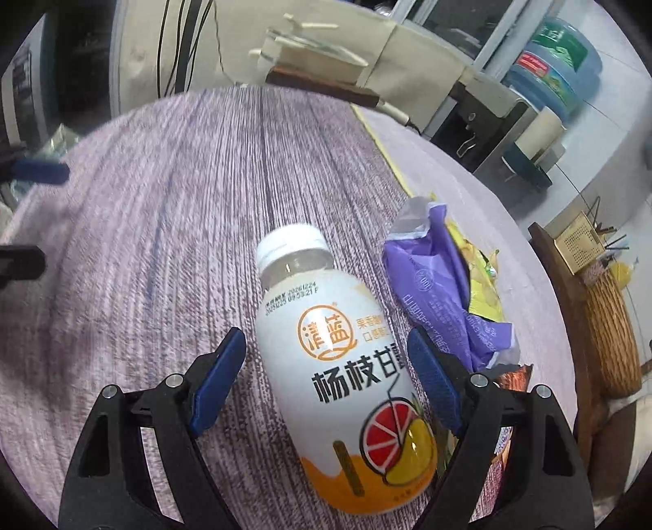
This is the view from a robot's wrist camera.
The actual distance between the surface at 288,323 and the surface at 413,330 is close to 0.06 meters.
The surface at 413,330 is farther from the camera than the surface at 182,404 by 0.05 meters.
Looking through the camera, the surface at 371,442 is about 0.07 meters away.
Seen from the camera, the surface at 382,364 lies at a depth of 0.09 meters.
